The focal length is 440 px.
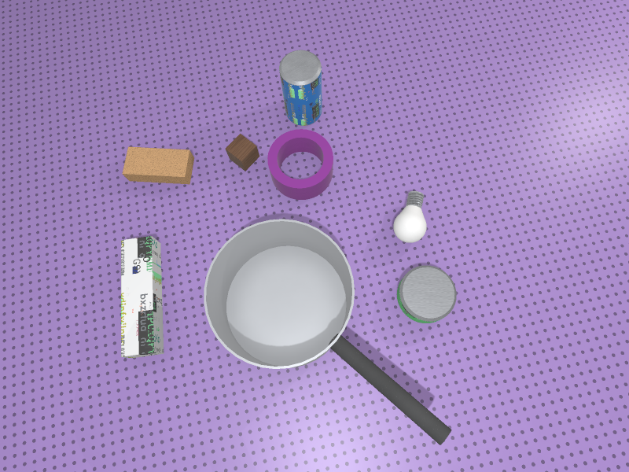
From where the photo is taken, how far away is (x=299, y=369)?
0.659 metres

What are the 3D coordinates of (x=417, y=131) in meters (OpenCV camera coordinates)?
(0.182, -0.185, 0.778)

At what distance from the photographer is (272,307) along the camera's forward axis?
68.5 cm

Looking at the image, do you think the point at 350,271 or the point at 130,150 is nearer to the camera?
the point at 350,271

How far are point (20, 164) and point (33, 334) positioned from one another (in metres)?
0.306

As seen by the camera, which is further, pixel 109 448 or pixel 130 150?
pixel 130 150

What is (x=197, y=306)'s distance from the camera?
0.692 m

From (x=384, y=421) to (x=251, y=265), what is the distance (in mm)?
308

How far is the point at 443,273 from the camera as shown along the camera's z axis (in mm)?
663

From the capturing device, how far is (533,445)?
2.034ft

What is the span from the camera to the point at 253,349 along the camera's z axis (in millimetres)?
666

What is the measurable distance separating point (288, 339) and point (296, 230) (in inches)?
6.69

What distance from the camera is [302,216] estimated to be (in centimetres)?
73.4

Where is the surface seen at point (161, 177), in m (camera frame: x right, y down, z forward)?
(-0.257, -0.098, 0.737)

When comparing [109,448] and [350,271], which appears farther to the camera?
[109,448]

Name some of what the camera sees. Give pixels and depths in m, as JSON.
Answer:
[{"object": "can", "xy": [426, 294], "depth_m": 0.654}, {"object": "bulb", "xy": [411, 219], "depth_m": 0.673}, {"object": "pot", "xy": [294, 307], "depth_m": 0.684}]

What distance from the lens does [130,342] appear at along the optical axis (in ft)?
2.090

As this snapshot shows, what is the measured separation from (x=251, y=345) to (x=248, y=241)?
0.523 ft
